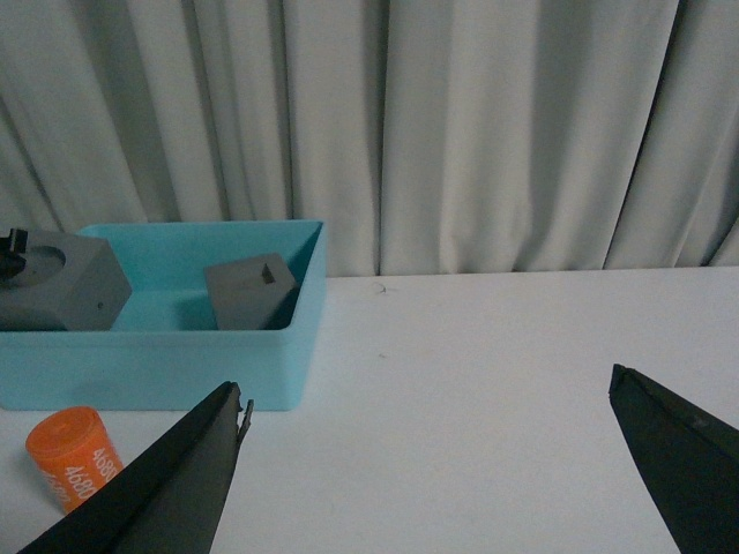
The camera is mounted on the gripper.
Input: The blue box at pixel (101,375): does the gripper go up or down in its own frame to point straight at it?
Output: down
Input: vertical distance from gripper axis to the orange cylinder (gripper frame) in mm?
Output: down: 196 mm
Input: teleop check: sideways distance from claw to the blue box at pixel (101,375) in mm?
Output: left: 259 mm
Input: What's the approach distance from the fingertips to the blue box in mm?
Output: 247 mm
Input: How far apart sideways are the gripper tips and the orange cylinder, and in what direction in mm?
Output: left: 215 mm
